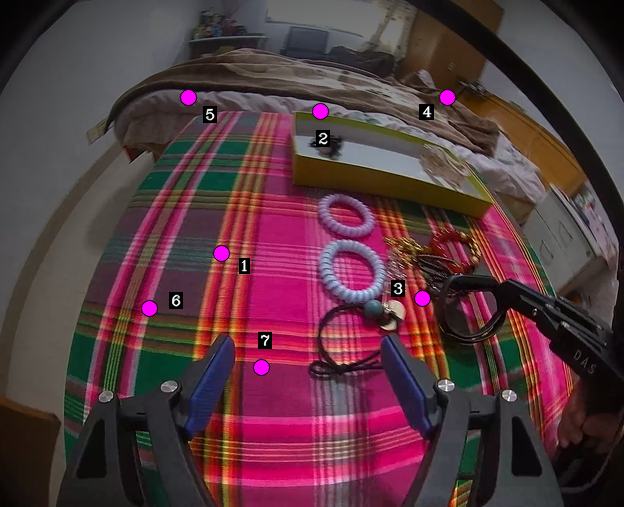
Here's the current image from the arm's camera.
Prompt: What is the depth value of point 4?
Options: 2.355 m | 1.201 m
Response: 1.201 m

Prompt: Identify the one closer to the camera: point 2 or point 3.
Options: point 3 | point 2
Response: point 3

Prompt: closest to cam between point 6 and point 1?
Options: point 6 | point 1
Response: point 6

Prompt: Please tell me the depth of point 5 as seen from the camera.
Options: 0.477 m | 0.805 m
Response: 0.477 m

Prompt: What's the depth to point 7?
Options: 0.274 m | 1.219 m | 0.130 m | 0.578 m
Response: 0.130 m

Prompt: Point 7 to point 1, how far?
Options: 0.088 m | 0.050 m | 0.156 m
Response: 0.088 m

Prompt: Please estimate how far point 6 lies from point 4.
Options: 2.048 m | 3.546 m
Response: 2.048 m

